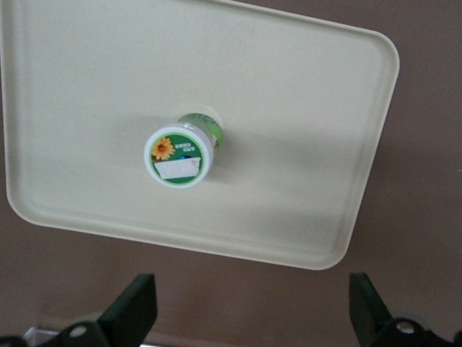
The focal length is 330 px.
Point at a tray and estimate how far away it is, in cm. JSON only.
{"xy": [288, 75], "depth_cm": 33.4}
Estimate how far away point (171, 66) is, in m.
0.33
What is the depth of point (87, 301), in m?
0.41
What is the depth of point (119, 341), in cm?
10.7
